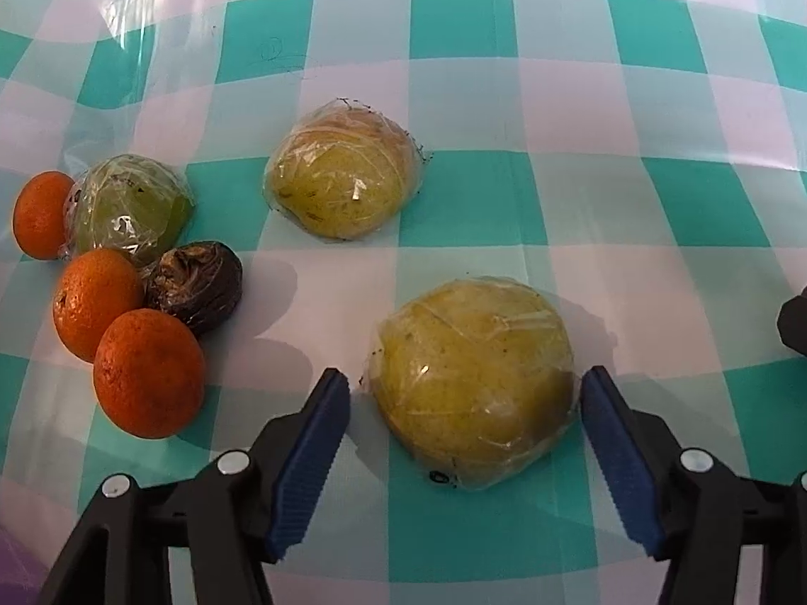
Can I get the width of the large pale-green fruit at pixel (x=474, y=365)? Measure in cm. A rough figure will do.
5

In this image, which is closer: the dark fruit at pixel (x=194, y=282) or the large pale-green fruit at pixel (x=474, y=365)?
large pale-green fruit

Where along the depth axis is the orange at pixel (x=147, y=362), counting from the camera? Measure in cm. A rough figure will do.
9

